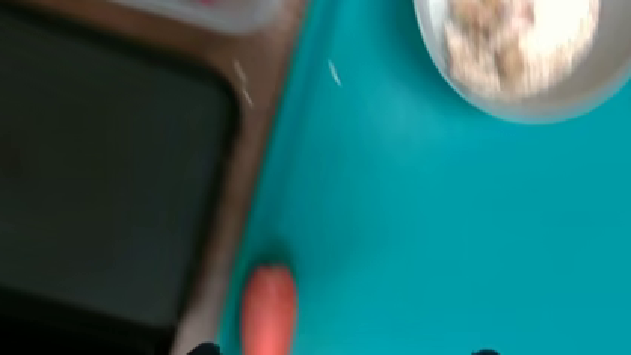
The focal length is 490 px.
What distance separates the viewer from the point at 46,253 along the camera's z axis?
11.28 inches

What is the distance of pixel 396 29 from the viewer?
0.270 m

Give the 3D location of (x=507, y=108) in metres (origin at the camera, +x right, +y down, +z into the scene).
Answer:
(0.100, -0.036, 0.248)

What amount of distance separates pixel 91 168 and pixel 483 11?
229mm

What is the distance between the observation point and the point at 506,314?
29.6 cm

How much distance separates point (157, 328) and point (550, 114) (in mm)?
250

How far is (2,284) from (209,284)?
0.382 ft

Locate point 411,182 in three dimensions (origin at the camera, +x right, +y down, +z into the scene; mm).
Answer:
(56, 3, 283)

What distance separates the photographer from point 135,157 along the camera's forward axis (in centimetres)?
27.8

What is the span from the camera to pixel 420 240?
28.8 cm

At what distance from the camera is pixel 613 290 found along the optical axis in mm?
294

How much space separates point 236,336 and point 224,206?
77mm

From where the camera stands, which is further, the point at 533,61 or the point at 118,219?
the point at 118,219

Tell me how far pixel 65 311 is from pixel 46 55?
0.473 feet

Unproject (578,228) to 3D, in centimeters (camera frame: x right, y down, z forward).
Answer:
(16.1, 3.1, 28.8)

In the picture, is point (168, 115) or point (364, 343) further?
point (364, 343)

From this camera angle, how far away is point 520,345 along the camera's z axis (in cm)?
29.9

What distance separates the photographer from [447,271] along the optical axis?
29.1 centimetres

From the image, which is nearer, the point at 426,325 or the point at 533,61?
the point at 533,61

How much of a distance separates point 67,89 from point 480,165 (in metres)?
0.233

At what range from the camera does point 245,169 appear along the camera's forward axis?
11.04 inches
